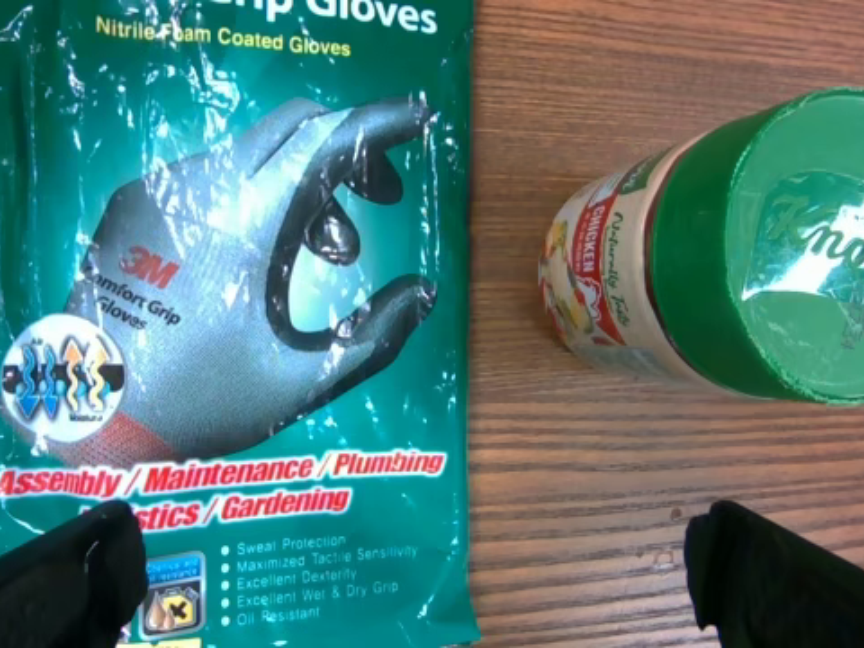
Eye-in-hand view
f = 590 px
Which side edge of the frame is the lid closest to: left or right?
right
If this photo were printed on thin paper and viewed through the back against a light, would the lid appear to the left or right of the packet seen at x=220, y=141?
left
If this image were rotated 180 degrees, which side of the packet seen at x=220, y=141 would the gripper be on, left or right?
left
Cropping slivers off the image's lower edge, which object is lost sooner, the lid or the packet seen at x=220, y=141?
the lid
